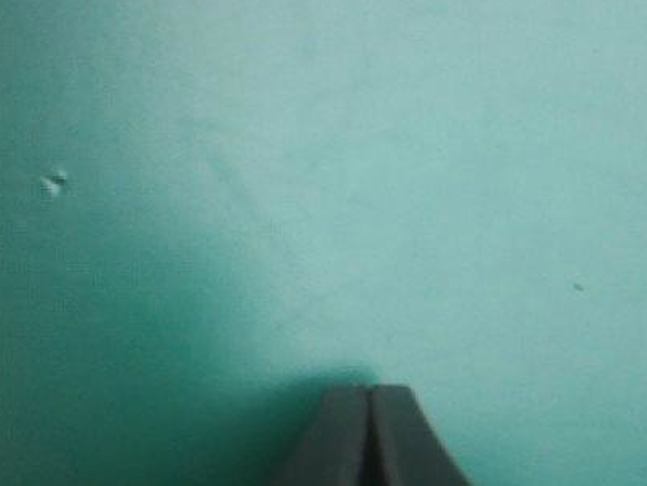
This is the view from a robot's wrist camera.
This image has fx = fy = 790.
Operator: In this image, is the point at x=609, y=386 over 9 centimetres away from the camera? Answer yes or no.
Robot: Yes
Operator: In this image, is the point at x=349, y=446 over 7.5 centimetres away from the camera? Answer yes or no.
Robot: Yes
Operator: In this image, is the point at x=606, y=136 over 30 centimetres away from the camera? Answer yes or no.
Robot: No
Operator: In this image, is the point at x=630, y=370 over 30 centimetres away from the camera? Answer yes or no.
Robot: No
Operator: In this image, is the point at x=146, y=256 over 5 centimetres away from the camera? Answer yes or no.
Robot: Yes
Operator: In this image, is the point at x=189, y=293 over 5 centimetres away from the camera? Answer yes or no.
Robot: Yes
